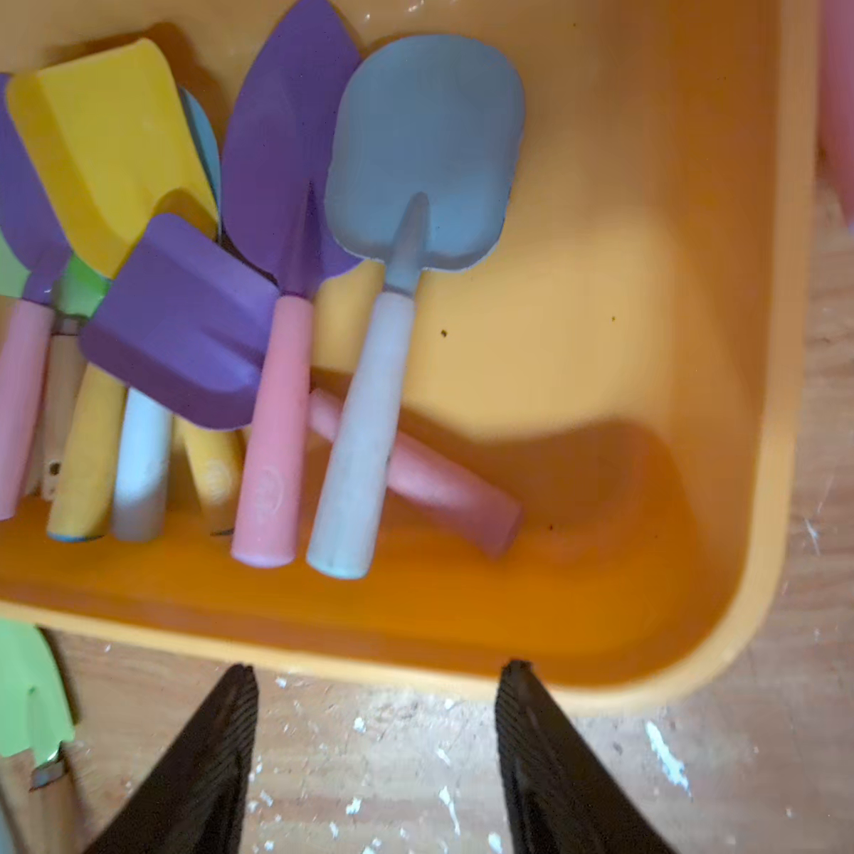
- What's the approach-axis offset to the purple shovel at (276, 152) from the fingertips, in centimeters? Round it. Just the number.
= 16
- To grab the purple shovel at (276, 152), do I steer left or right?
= left
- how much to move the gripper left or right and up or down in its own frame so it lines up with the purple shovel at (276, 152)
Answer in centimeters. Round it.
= 4 to the left; 9 up
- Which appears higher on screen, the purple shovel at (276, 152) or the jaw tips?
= the purple shovel at (276, 152)
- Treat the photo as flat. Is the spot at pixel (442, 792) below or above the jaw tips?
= below
